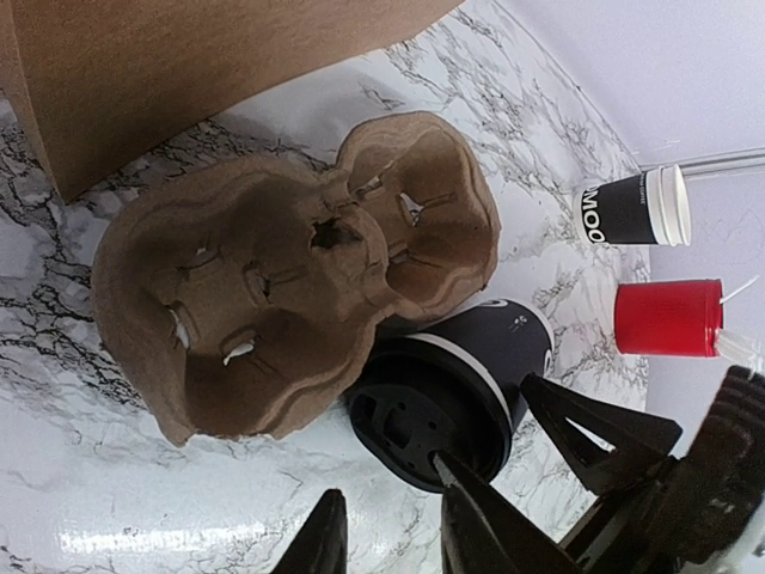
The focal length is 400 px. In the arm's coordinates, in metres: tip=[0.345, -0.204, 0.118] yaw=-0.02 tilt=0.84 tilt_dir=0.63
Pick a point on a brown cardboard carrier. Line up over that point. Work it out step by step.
Brown cardboard carrier: at (248, 278)
Where the gripper would land: (277, 441)
Offset right in the picture ≈ 0.005 m, ignoring height (the point only appears left of the landing spot because of the viewpoint)
Offset up in the picture ≈ 0.065 m
Picture right, in the arm's axes = (cos(yaw), sin(yaw)) = (cos(-0.02), sin(-0.02)) = (1.000, -0.020)
Picture up, in the arm's axes = (-sin(yaw), cos(yaw)) = (0.020, 1.000)
Move = offset right × picture right + offset up × picture up = 0.005 × (1.000, -0.020) + 0.065 × (0.020, 1.000) = (0.006, 0.065) m
New position = tip + move = (0.345, -0.204) + (0.006, 0.065) = (0.351, -0.139) m
Length of the move = √(0.006² + 0.065²) = 0.065 m
Lined up before the move (within 0.02 m)? 0.065 ≥ 0.02, so no
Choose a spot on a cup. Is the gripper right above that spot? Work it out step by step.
Cup: at (638, 209)
Where the gripper would land: (277, 441)
Offset right in the picture ≈ 0.358 m
Offset up in the picture ≈ 0.146 m
Picture right, in the arm's axes = (cos(yaw), sin(yaw)) = (cos(-0.02), sin(-0.02)) = (1.000, -0.020)
Picture up, in the arm's axes = (-sin(yaw), cos(yaw)) = (0.020, 1.000)
Move = offset right × picture right + offset up × picture up = 0.358 × (1.000, -0.020) + 0.146 × (0.020, 1.000) = (0.361, 0.139) m
New position = tip + move = (0.345, -0.204) + (0.361, 0.139) = (0.706, -0.065) m
Length of the move = √(0.361² + 0.139²) = 0.387 m
Lined up (within 0.02 m)? 0.387 ≥ 0.02, so no
